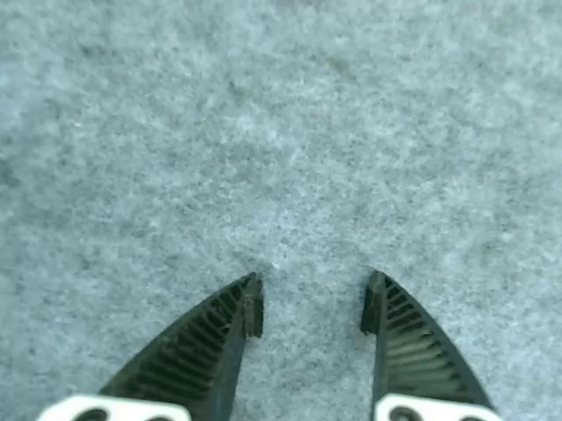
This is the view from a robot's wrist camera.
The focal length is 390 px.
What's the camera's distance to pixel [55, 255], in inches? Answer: That's 4.4 inches.
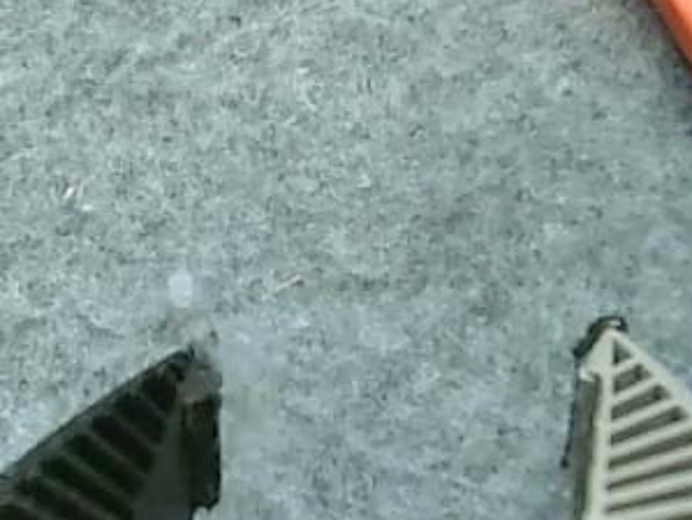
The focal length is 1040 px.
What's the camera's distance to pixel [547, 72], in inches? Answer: That's 5.9 inches.
